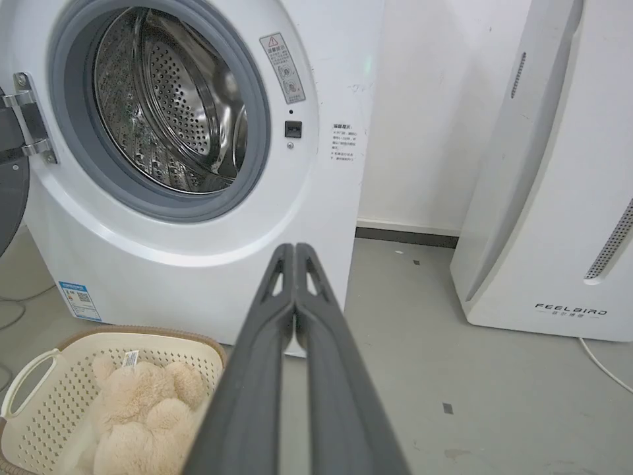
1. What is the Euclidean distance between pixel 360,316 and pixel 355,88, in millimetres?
569mm.
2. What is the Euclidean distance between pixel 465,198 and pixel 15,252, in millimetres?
1415mm.
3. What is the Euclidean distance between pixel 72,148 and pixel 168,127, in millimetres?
342mm.
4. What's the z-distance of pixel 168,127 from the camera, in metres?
0.795m.
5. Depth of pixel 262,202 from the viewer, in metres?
0.494m.
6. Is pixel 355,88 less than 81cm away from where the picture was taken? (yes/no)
Yes.
